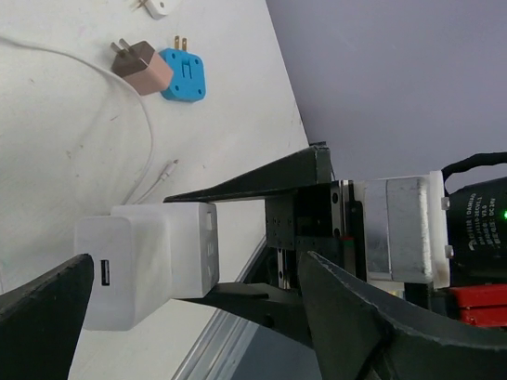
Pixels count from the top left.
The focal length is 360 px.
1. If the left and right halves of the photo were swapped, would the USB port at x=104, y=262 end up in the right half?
yes
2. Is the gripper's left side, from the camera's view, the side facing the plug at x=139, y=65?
yes
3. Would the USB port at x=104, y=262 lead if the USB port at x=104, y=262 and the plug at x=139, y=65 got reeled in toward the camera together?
yes
